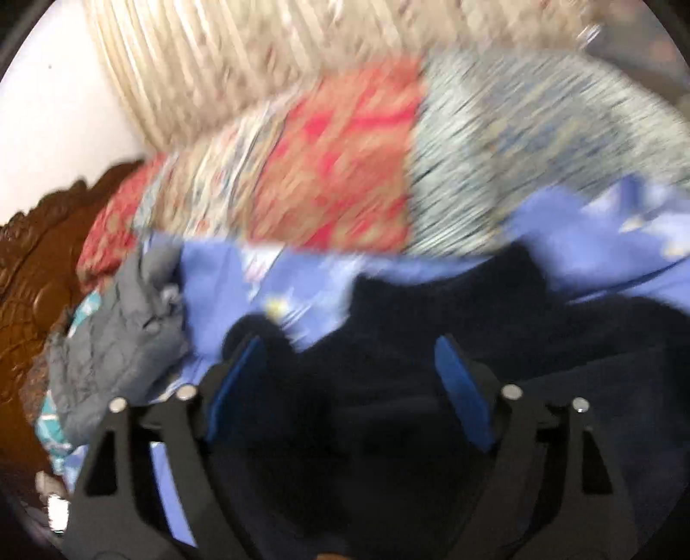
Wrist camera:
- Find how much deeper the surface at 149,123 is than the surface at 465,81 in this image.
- 56.1 cm
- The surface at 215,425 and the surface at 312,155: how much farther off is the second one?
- 31.2 cm
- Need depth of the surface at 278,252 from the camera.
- 36.2 cm
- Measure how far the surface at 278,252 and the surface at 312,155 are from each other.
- 15.6 cm
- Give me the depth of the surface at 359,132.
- 36.3 cm
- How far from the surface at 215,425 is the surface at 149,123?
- 149.0 cm
